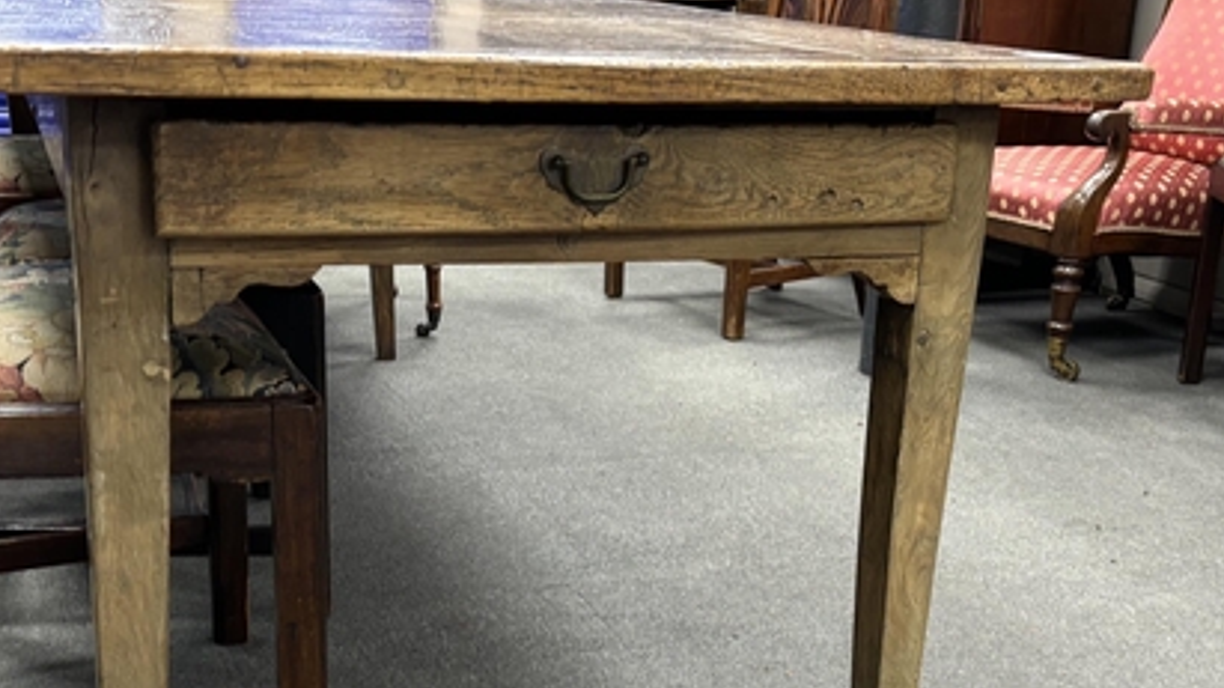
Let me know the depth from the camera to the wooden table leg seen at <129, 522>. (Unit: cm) 184.4
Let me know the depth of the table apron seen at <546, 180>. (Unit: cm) 178.5
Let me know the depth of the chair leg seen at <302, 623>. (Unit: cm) 213.2
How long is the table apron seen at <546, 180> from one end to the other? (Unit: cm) 62.6
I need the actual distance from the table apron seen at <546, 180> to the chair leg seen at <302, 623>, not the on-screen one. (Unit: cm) 55.3
